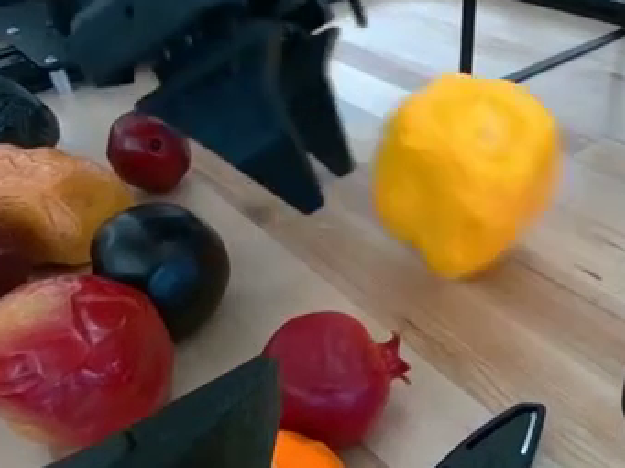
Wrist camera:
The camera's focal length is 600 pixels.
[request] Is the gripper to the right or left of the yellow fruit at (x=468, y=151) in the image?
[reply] left
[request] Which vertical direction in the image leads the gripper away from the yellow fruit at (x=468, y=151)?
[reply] down
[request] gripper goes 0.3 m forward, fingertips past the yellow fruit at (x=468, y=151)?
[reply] yes
